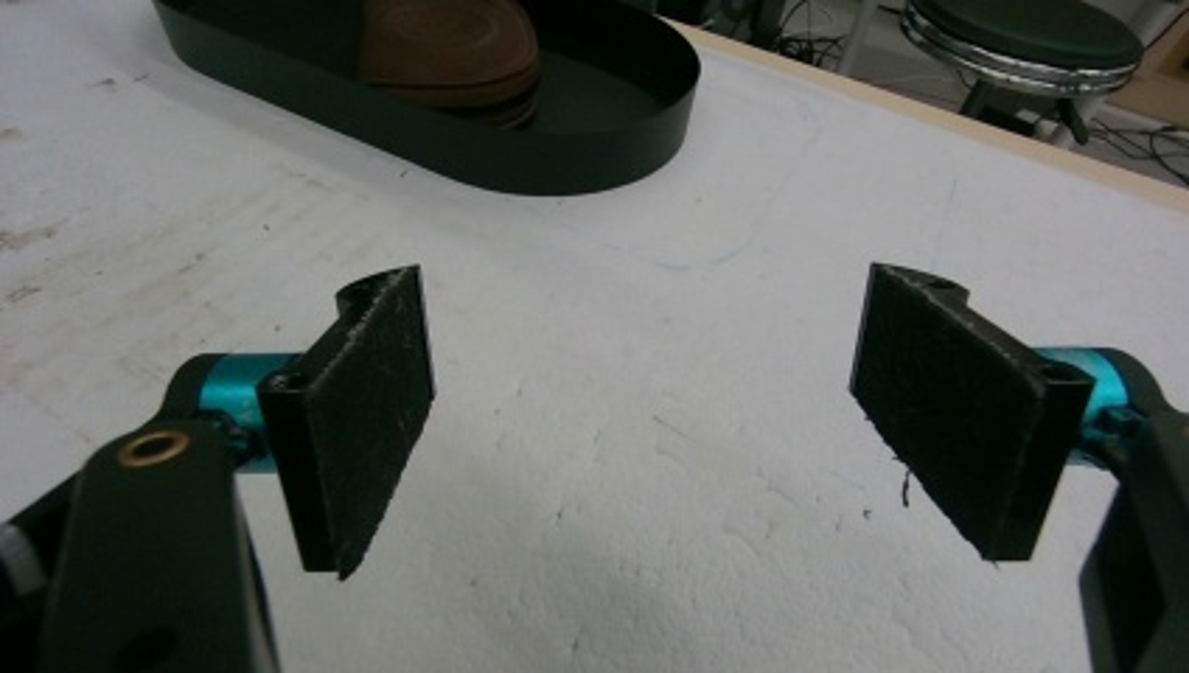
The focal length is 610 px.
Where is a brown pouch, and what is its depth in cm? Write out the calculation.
Position in the image: (447, 49)
Opposite edges: (360, 63), (539, 63)
Span in the image = 539 - 360 = 179 px
Physical span ≈ 8.2 cm
Depth = focal length * physical span / span in the image = 610 * 8.2 / 179 = 27.9 cm
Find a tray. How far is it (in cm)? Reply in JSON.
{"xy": [464, 150], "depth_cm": 24.7}
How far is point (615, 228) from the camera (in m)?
0.247
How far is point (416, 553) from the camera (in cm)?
15.0
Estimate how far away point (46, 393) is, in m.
0.171
